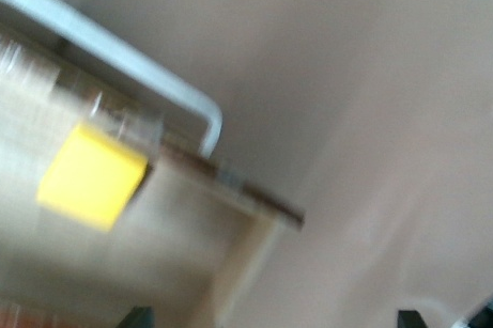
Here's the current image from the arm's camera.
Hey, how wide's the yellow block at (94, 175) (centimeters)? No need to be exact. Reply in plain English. The true width of the yellow block at (94, 175) is 6cm.
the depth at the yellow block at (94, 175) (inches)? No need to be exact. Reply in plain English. The distance between the lens and the yellow block at (94, 175) is 12in.
